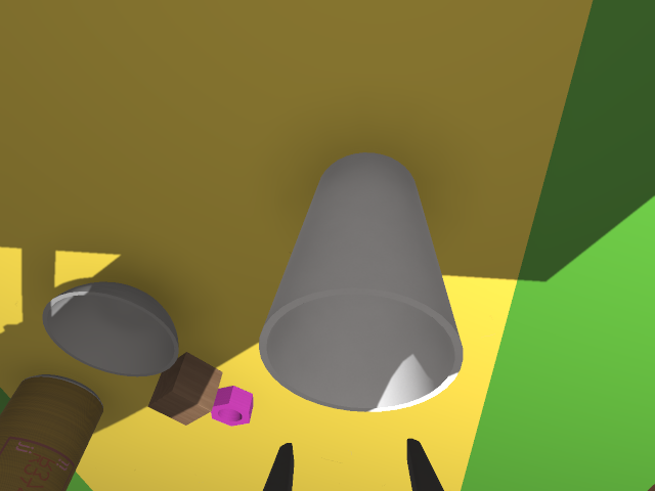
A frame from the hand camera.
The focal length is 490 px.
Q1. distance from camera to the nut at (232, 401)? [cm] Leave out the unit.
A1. 39.9

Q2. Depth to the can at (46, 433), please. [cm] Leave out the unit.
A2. 38.6

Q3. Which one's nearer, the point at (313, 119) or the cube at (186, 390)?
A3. point at (313, 119)

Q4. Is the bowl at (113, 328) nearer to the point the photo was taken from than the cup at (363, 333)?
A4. No

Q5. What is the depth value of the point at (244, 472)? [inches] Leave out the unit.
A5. 20.4

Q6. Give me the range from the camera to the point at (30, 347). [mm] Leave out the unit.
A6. 398

